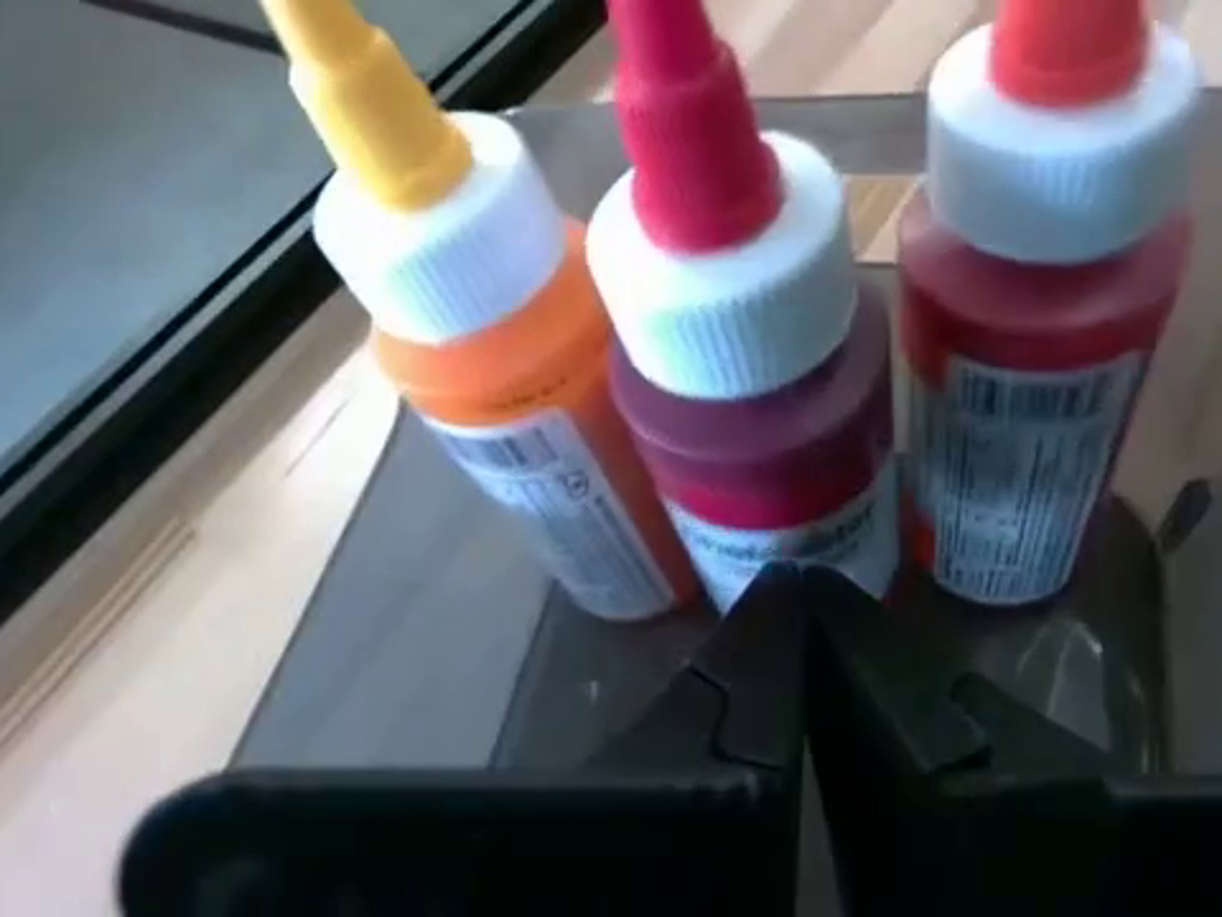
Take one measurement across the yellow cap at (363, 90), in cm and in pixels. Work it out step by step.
Real size ≈ 1.2 cm
Opposite edges: (315, 128), (404, 59)
Apparent size = sqrt((404 - 315)^2 + (128 - 59)^2) = 113 px
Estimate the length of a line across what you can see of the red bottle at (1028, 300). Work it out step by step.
Real size ≈ 2.9 cm
Opposite edges: (905, 292), (1169, 310)
Apparent size = sqrt((1169 - 905)^2 + (310 - 292)^2) = 265 px
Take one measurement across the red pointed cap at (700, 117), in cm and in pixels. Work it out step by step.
Real size ≈ 1.1 cm
Opposite edges: (623, 132), (753, 107)
Apparent size = sqrt((753 - 623)^2 + (132 - 107)^2) = 132 px
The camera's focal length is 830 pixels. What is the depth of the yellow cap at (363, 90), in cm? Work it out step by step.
Distance = focal length * real size / apparent size = 830 * 1.2 / 113 = 8.8 cm
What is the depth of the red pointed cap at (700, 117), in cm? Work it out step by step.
Distance = focal length * real size / apparent size = 830 * 1.1 / 132 = 6.9 cm
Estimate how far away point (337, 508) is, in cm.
20.1
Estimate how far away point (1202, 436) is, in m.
0.17
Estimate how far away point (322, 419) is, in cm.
21.8
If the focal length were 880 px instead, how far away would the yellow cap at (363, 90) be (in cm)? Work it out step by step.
Distance = focal length * real size / apparent size = 880 * 1.2 / 113 = 9.3 cm
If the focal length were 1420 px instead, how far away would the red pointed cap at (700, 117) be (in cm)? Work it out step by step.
Distance = focal length * real size / apparent size = 1420 * 1.1 / 132 = 11.8 cm
